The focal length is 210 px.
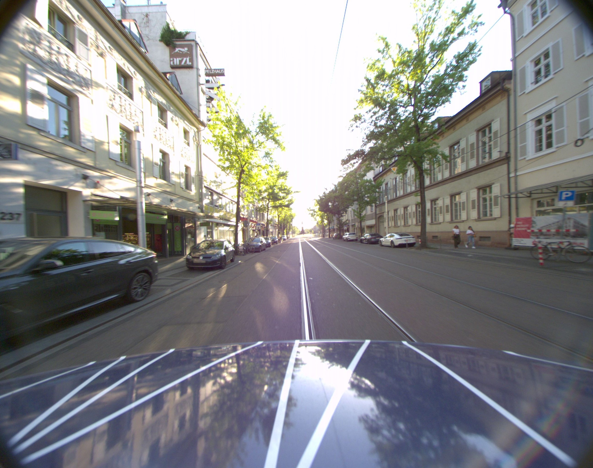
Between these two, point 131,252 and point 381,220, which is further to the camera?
point 381,220

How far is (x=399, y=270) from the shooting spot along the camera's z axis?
873 centimetres

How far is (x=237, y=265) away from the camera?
12.4 meters

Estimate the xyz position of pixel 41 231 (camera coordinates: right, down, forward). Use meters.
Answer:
(-10.56, -0.21, 8.58)

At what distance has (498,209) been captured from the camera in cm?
1452

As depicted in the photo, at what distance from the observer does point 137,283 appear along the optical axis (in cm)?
537

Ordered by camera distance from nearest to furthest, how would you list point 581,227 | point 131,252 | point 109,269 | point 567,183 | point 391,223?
point 109,269, point 131,252, point 581,227, point 567,183, point 391,223

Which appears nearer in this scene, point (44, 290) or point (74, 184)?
point (44, 290)

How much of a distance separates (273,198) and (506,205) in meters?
24.4

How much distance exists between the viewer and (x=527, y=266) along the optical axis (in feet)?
29.3

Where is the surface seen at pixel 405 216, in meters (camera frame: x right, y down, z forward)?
(14.39, -2.69, 27.82)

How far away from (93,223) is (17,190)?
2.63 metres

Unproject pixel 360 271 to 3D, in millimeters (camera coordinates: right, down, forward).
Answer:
(2687, 1493, 8885)

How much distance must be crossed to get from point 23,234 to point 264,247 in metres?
15.9

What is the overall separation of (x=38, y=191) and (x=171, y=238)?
8.57 m

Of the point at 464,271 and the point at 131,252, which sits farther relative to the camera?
the point at 464,271

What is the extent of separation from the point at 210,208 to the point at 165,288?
49.5 feet

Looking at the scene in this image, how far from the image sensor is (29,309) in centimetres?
322

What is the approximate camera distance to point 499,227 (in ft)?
48.0

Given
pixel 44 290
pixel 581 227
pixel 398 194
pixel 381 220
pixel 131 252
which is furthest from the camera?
pixel 381 220

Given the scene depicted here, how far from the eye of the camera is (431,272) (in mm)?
8045

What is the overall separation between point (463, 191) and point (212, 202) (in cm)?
2330

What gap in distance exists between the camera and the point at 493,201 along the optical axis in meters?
14.9
